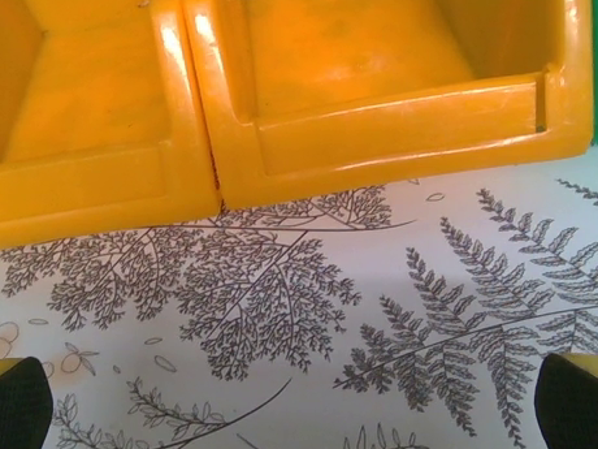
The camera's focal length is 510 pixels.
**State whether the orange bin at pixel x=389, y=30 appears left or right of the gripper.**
right

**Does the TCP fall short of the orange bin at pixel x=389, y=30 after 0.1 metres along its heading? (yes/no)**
yes

